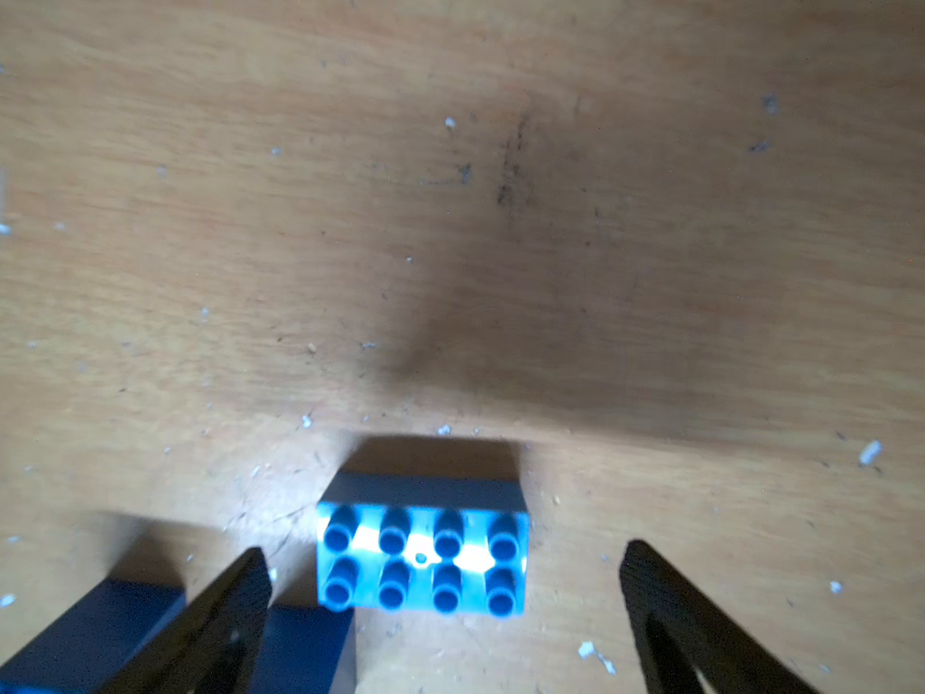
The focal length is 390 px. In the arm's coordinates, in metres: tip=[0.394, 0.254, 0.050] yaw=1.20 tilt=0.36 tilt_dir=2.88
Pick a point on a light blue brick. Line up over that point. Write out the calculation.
Light blue brick: pixel (419, 561)
Where the gripper would land: (441, 524)
Gap right in the image: about -0.006 m
Gap up in the image: about -0.012 m
Image right, in the arm's axes = (cos(yaw), sin(yaw)) = (cos(1.20), sin(1.20)) = (0.362, 0.932)
Image up, in the arm's axes = (-sin(yaw), cos(yaw)) = (-0.932, 0.362)
Move = gap right * image right + gap up * image up = -0.006 * (0.362, 0.932) + (-0.012) * (-0.932, 0.362) = (0.009, -0.010) m
Target = tip + move = (0.394, 0.254) + (0.009, -0.010) = (0.403, 0.244) m
Length of the move = sqrt(0.009^2 + (-0.010)^2) = 0.013 m
Already lined up (within 0.02 m)? 0.013 < 0.02, so yes
